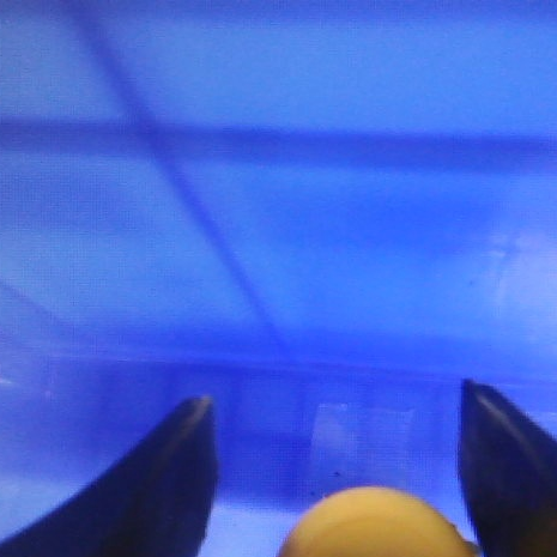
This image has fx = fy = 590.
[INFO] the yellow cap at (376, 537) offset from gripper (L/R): 0.6 centimeters to the right
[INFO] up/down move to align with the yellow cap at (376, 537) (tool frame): 0.9 centimeters down
